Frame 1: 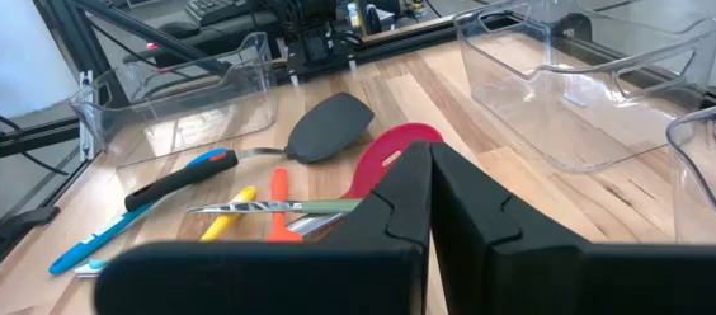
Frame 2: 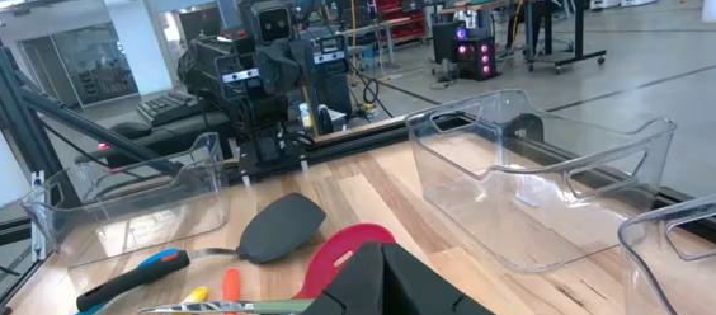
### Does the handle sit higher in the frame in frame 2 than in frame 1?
no

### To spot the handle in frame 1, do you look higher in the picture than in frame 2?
yes

